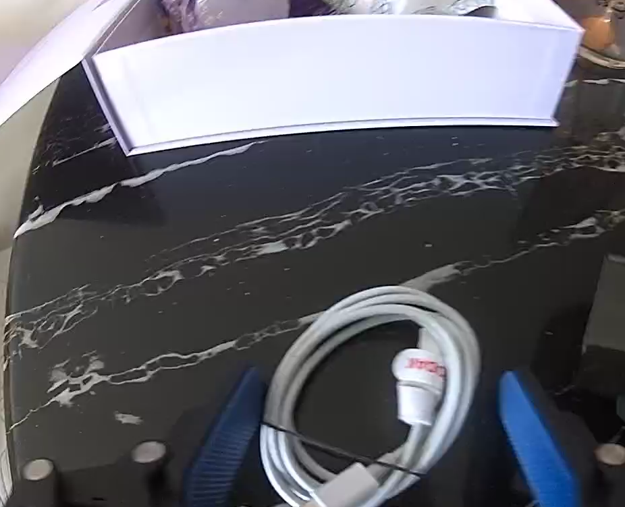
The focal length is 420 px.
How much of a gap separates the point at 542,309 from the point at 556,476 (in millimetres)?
81

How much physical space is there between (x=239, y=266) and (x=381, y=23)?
4.37 inches

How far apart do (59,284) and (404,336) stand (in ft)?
0.482

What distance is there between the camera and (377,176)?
17.6cm

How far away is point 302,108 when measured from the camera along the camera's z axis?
18.5 cm

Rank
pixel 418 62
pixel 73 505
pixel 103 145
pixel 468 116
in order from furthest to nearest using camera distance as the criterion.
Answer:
pixel 103 145 > pixel 468 116 > pixel 418 62 > pixel 73 505

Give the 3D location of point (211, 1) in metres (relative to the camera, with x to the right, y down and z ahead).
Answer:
(-0.062, -0.139, 0.197)

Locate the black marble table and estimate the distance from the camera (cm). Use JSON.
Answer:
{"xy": [321, 226], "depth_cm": 16.3}

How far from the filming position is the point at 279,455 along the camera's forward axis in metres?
0.109

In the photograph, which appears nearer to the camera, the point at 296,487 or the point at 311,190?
the point at 296,487

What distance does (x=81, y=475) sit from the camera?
0.074 m

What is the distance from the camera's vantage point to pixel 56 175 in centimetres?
20.1

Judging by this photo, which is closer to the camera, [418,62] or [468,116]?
[418,62]

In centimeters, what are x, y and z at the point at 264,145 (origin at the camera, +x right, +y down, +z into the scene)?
(-2.4, -5.1, 19.3)

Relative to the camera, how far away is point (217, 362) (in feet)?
0.444

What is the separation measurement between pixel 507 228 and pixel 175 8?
21.5 centimetres

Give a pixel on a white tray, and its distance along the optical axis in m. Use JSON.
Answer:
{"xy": [335, 77], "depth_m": 0.171}

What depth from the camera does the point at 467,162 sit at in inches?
6.98

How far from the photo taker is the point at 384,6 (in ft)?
0.713
